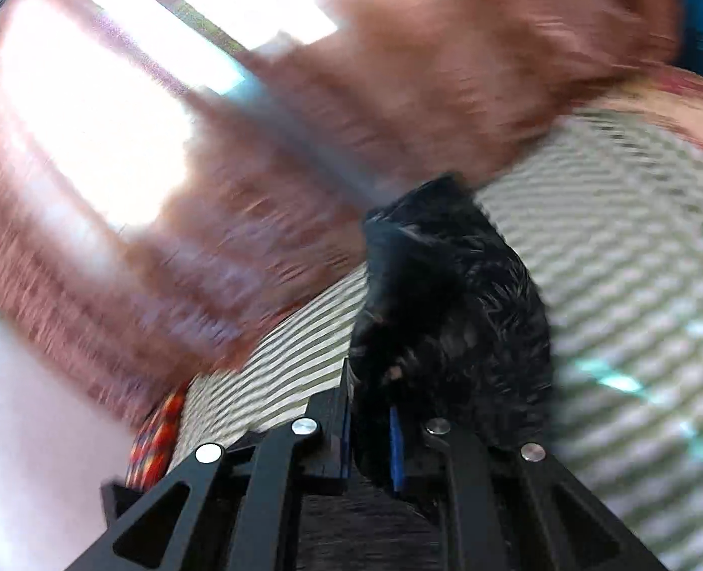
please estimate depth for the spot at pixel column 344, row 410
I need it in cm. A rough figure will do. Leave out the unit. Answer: 9
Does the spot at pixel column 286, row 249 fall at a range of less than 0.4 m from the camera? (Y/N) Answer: N
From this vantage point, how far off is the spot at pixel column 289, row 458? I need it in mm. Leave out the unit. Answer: 65
